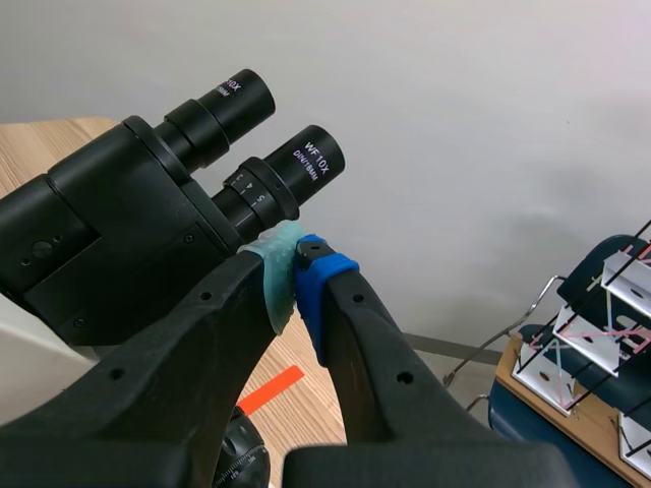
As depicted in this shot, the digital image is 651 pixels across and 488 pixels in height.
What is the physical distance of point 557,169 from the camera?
1.054 metres

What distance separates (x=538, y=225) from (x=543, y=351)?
36.8cm

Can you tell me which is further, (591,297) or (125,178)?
(591,297)

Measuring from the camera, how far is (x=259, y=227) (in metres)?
0.176

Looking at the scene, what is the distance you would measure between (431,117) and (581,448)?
871 mm

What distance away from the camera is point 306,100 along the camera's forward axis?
101.5 centimetres

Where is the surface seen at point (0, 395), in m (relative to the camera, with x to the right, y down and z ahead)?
(-0.106, 0.049, 0.126)

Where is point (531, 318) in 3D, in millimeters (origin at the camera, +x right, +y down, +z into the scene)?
(664, 256, 1317)

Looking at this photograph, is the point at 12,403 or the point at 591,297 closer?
the point at 12,403

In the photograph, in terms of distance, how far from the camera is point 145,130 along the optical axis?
148 millimetres

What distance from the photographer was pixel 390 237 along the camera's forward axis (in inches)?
49.88

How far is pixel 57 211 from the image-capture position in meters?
0.136

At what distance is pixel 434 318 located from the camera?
144.9cm

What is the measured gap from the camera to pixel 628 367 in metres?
1.046

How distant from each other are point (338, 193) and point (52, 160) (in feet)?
2.353

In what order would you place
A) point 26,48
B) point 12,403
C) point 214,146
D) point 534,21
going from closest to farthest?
point 12,403
point 214,146
point 534,21
point 26,48

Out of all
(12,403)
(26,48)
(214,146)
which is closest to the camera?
(12,403)

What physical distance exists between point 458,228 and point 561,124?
38.9 centimetres

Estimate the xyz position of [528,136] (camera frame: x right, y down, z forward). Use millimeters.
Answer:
(503, -270, 1012)

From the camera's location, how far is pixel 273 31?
920 millimetres

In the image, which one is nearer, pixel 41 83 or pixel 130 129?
pixel 130 129

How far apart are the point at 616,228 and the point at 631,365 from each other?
381mm

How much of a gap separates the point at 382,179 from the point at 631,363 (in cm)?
83.0
